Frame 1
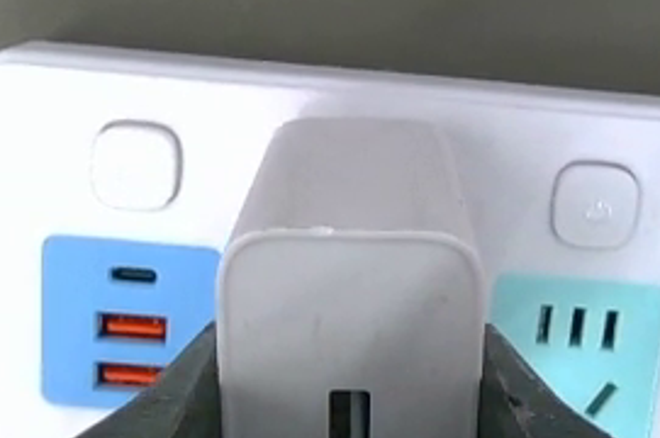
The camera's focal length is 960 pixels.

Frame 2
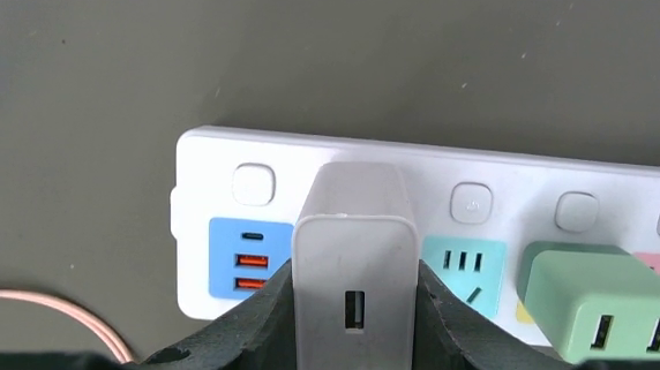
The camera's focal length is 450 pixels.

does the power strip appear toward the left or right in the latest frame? right
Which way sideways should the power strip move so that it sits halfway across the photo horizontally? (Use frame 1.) left
